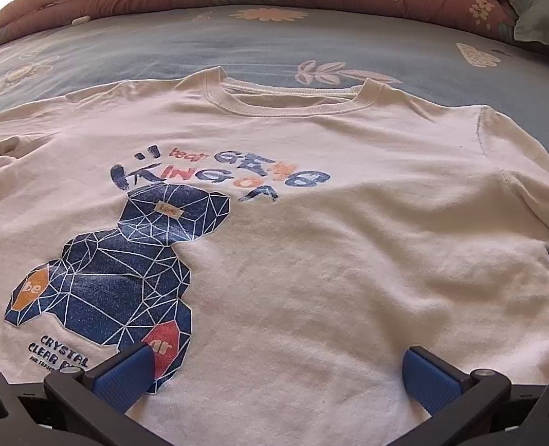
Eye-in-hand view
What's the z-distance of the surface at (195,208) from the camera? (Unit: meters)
~0.210 m
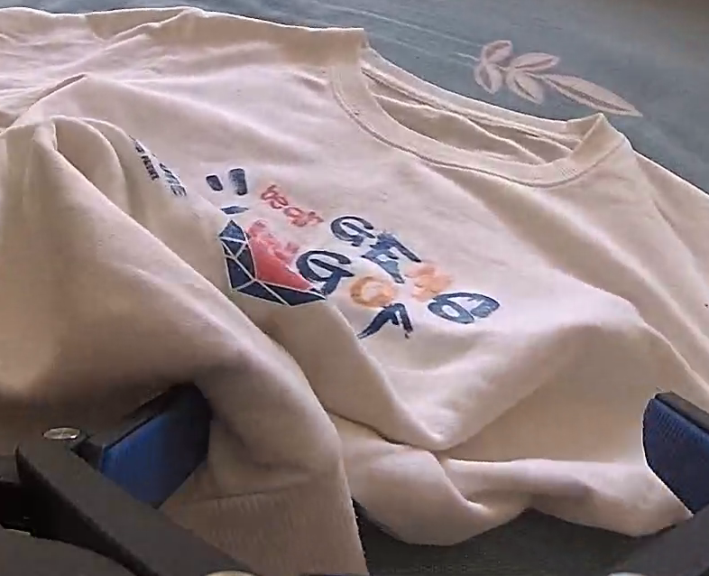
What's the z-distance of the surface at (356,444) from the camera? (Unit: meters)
~0.184 m
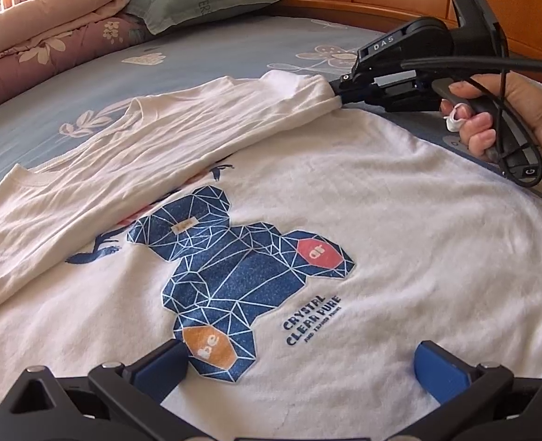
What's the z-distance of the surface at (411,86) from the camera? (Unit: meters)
~0.308 m
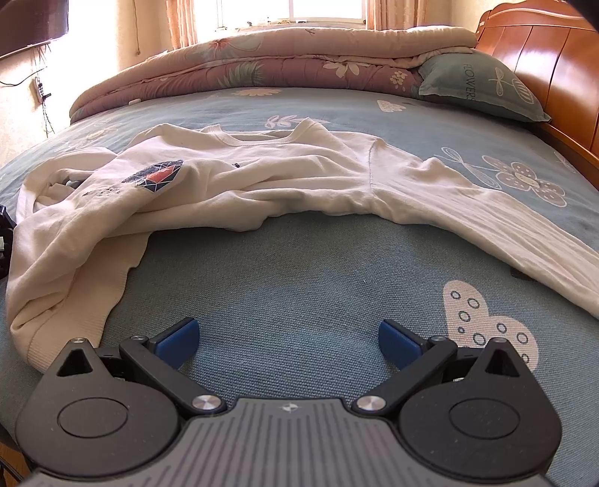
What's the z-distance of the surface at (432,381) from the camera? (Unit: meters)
~0.067 m
